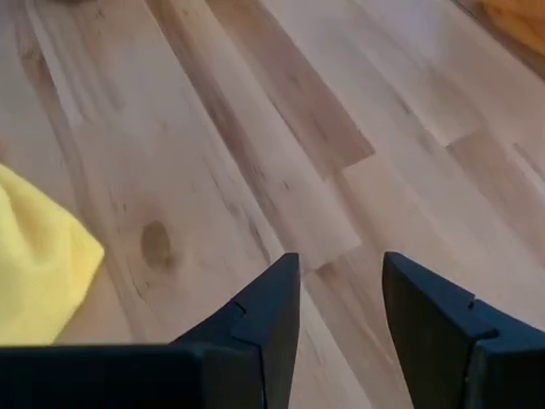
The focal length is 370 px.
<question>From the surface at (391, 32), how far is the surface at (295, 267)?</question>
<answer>27.3cm</answer>
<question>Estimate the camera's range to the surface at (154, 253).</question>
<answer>22.6cm</answer>
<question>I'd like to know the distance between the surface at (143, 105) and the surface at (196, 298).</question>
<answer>14.7cm</answer>
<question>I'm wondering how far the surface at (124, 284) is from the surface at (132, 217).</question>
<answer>4.2cm</answer>
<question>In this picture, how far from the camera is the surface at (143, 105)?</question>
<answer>27.5cm</answer>
